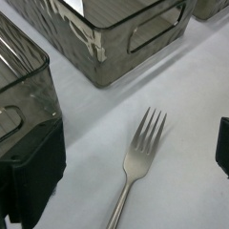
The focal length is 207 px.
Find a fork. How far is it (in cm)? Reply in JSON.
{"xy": [139, 157], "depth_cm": 18.6}
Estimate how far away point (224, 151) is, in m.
0.09
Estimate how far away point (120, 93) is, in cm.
22.0
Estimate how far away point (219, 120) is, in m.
0.21
